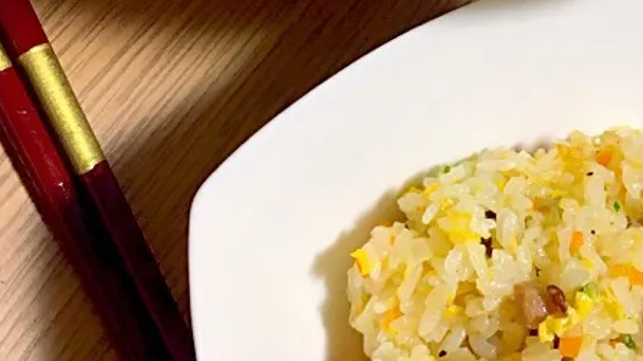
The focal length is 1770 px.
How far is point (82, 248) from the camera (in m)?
0.341
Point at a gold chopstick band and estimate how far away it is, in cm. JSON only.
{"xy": [62, 108], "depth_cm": 34.3}
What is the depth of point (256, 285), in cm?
33.5
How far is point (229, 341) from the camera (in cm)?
32.2
